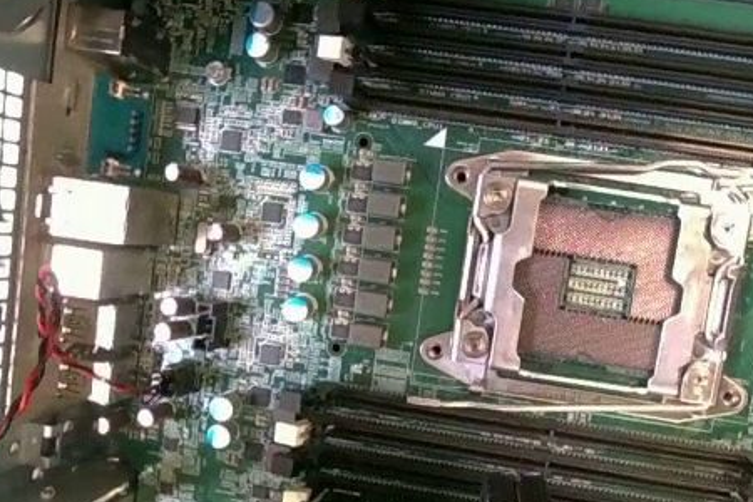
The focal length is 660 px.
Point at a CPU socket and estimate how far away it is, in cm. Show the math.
Location: (603, 268)
Edge pixels: (592, 409), (608, 165)
Size in the image = √((608 − 592)² + (409 − 165)²) = 245 px
True size ≈ 7.5 cm
Distance from the camera = focal length × true size ÷ size in the image = 660 × 7.5 ÷ 245 = 20.2 cm
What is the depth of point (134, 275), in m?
0.207
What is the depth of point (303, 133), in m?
0.209
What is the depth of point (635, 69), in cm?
19.5
